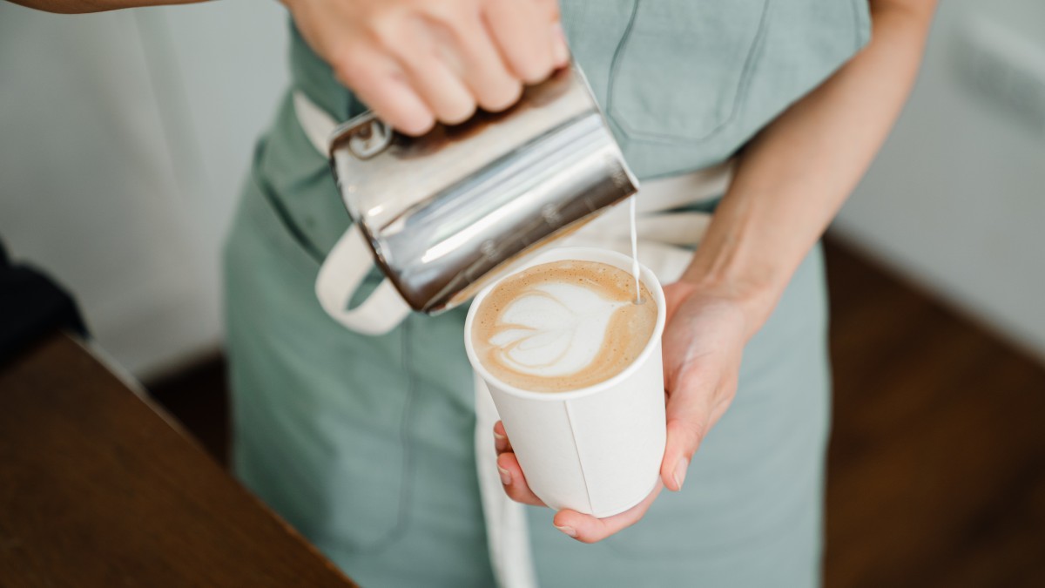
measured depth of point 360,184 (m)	0.541
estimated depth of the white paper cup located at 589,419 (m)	0.561
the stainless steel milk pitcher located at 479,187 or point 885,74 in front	stainless steel milk pitcher located at 479,187
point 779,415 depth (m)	0.765
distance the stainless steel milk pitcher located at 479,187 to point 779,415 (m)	0.294
